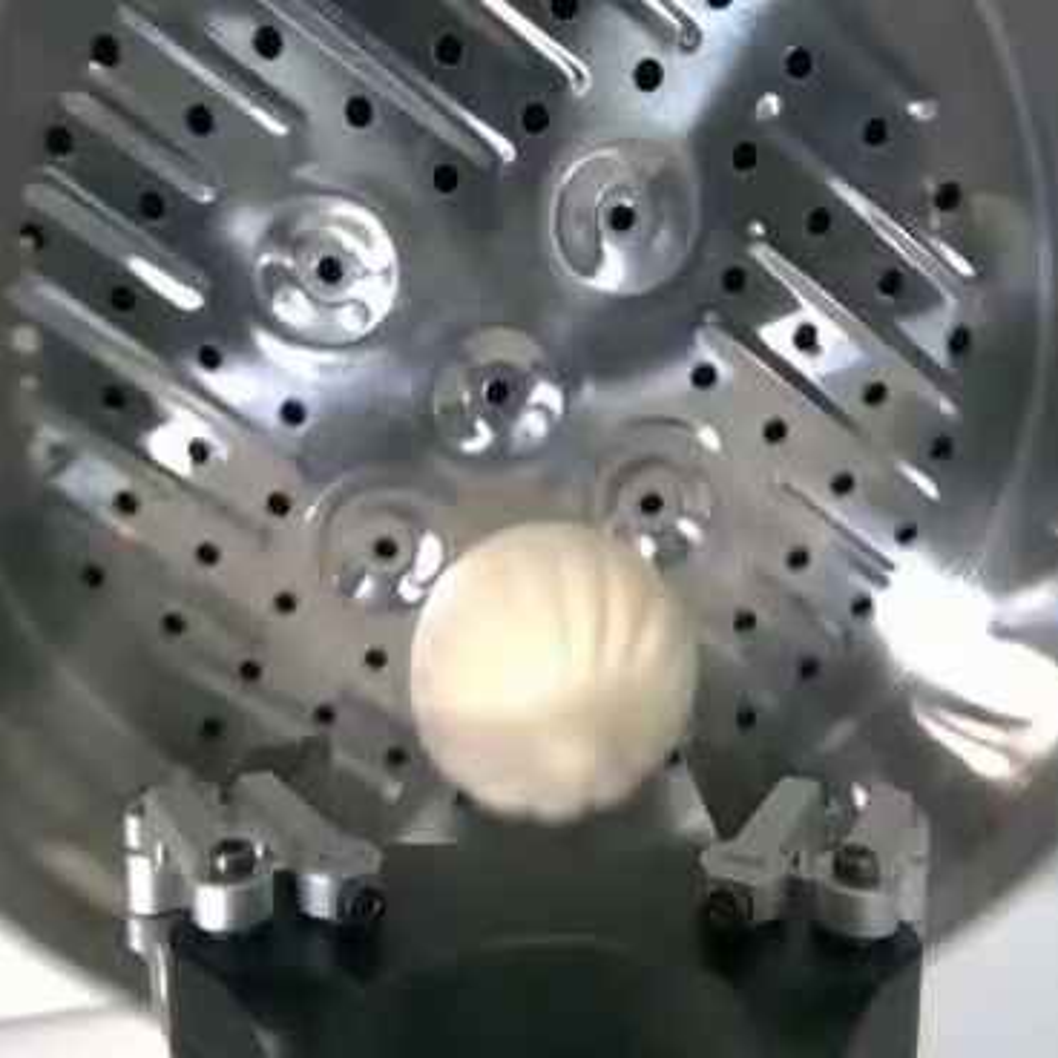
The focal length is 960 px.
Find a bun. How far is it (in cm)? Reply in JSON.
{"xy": [556, 671], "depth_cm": 22.8}
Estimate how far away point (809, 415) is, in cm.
24.4
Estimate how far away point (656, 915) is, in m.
0.15
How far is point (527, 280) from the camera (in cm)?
23.2
